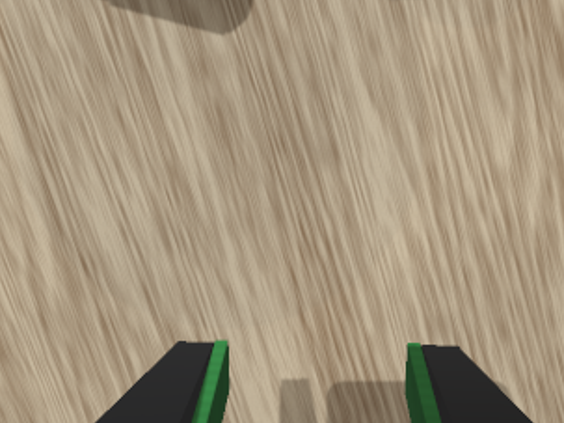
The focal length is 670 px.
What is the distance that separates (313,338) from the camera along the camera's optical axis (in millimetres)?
183

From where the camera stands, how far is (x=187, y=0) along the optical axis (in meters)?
0.161

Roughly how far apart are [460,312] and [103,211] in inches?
3.82

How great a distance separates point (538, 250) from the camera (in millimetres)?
172

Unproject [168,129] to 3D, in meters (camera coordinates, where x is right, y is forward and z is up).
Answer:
(-0.028, 0.170, 0.021)

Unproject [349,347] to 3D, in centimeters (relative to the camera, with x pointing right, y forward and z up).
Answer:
(1.8, 18.3, -3.6)

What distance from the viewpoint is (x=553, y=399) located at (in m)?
0.183

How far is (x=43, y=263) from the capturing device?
0.182 m

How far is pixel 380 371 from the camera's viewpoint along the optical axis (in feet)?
0.605

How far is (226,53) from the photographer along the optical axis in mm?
163

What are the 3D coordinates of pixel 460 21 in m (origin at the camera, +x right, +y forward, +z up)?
(0.043, 0.157, 0.045)

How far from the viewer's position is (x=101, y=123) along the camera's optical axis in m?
0.171

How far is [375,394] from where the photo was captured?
0.611 feet
